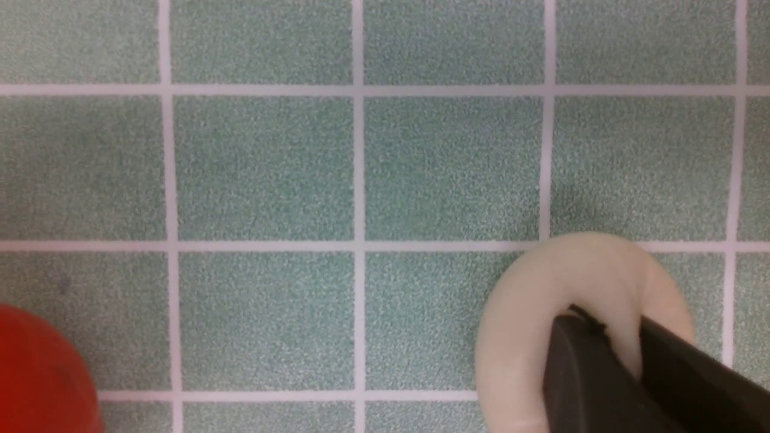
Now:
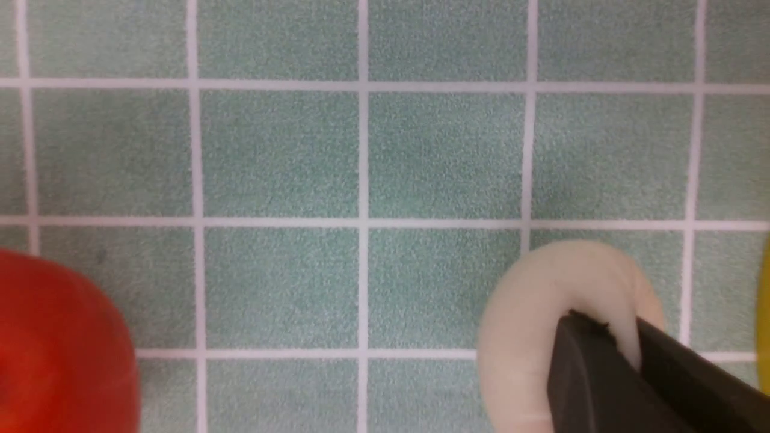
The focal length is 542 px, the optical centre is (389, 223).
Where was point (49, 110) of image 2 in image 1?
[4, 120]
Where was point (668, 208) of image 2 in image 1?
[706, 227]
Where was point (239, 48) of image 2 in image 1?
[217, 49]
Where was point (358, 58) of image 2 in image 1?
[353, 60]
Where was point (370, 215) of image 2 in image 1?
[367, 237]
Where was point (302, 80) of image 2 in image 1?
[289, 85]
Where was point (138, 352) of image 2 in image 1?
[105, 394]
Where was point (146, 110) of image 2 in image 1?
[113, 120]
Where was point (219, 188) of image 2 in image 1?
[195, 208]
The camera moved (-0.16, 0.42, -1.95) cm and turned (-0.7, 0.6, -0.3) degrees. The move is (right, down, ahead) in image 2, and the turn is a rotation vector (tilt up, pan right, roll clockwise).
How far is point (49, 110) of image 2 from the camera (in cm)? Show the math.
In image 1: (4, 120)
Lens distortion: small
With the camera's turn undone = (4, 120) rotated by (0.7, -0.6, 0.3) degrees = (-5, 110)
Parallax in x = -5 − 49 = -54 px
Pixels from centre = -5 − 389 = -394 px
Depth = (focal length × move right − pixels from centre × move ahead) ÷ parallax = (542 × (-0.16) − (-394) × (-1.95)) ÷ (-54) = (-86.72 − 768.3) ÷ (-54) = -855.02 ÷ (-54) = 15.8 cm
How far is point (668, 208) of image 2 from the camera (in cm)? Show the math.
In image 1: (706, 227)
Lens distortion: small
With the camera's turn undone = (706, 227) rotated by (0.7, -0.6, 0.3) degrees = (698, 222)
Parallax in x = 698 − 668 = 30 px
Pixels from centre = 698 − 389 = 309 px
Depth = (focal length × move right − pixels from centre × move ahead) ÷ parallax = (542 × (-0.16) − 309 × (-1.95)) ÷ 30 = (-86.72 − (-602.55)) ÷ 30 = 515.83 ÷ 30 = 17.2 cm
